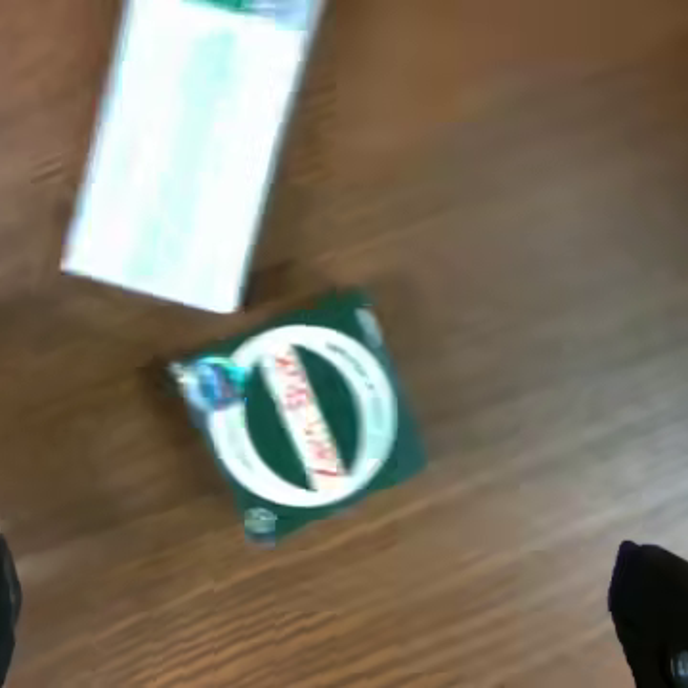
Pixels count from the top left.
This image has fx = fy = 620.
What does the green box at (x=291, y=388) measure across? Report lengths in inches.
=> Best guess: 2.4 in.
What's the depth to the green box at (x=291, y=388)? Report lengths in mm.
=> Depth: 191 mm.
